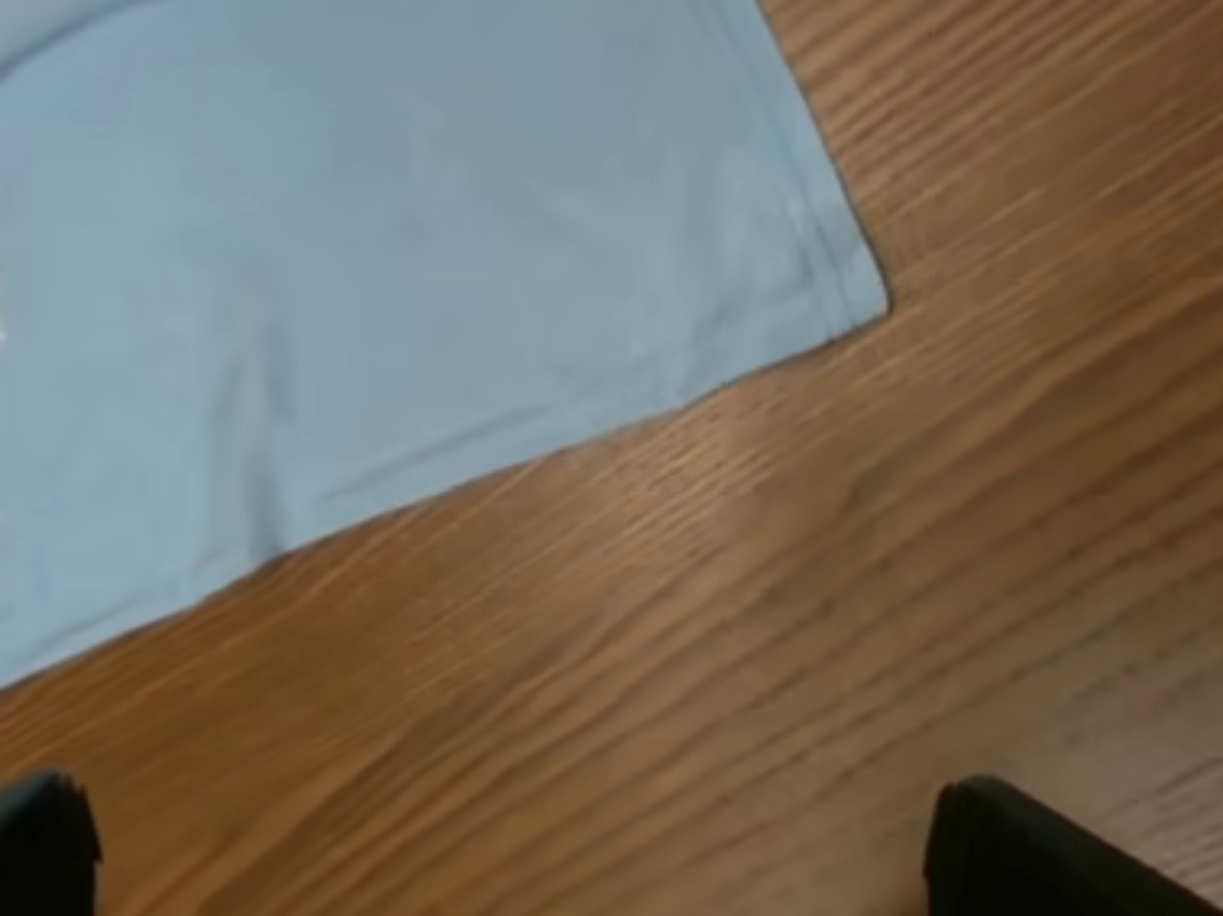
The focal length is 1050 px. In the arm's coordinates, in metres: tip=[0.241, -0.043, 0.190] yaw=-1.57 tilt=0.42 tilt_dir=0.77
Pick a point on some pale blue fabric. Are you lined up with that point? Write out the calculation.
Pale blue fabric: pixel (383, 212)
Spot straight below the gripper: (728, 483)
Offset right in the picture ≈ -0.102 m
Offset up in the picture ≈ 0.074 m
Picture right, in the arm's axes = (cos(yaw), sin(yaw)) = (cos(-1.57), sin(-1.57)) = (0.001, -1.000)
Picture up, in the arm's axes = (-sin(yaw), cos(yaw)) = (1.000, 0.001)
Move = offset right × picture right + offset up × picture up = -0.102 × (0.001, -1.000) + 0.074 × (1.000, 0.001) = (0.074, 0.102) m
Target = tip + move = (0.241, -0.043) + (0.074, 0.102) = (0.315, 0.059) m
Length of the move = √(0.074² + 0.102²) = 0.126 m
Lined up (within 0.02 m)? 0.126 ≥ 0.02, so no
